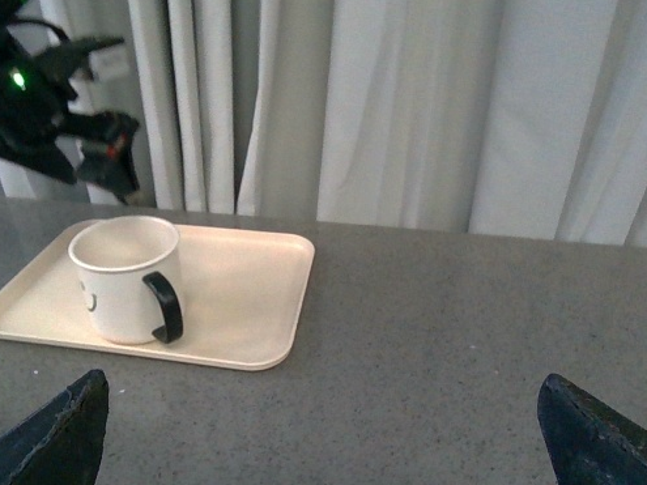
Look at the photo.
The mug width? A rough figure will do. about 3 in
Tell me the distance from the camera to the mug. A rough figure will do. about 18 in
